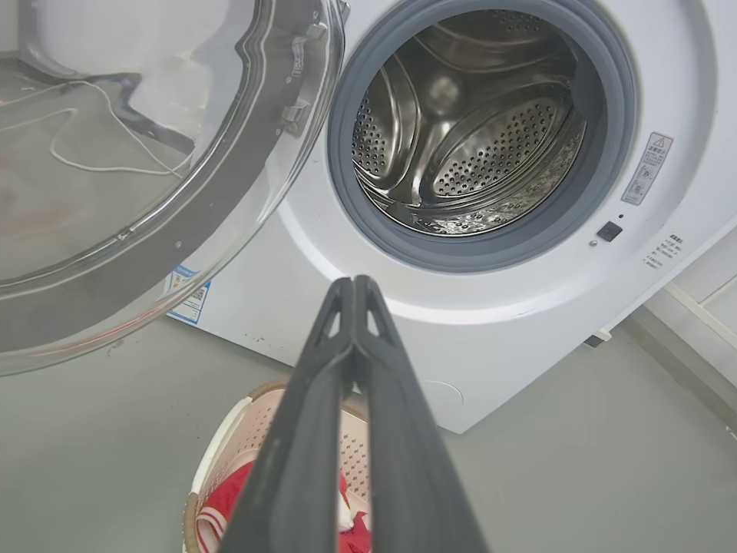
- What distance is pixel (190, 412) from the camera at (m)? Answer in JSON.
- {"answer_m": 0.560}
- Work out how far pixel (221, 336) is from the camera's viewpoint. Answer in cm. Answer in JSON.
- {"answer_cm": 63.4}
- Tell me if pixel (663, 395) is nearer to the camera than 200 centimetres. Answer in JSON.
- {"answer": true}
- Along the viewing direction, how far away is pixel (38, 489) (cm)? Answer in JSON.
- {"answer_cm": 41.6}
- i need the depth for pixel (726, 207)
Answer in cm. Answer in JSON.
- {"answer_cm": 42.4}
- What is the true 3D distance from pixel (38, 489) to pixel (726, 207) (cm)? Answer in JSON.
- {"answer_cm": 86.0}
